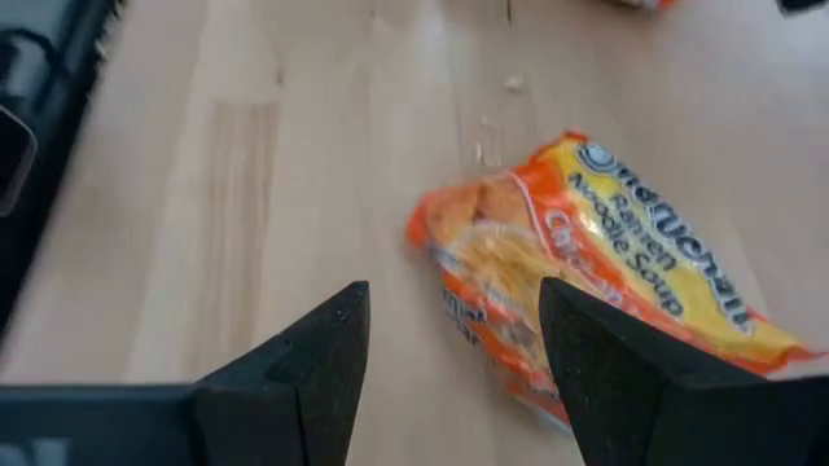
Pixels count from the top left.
1. how do i move the hand so it points straight at the packet at (562, 219), left/right and up/down
Round it.
right: 5 centimeters and up: 0 centimeters
2. How much farther forward along the gripper's axis is the packet at (562, 219) than the fingertips? Round it.
about 5 centimeters
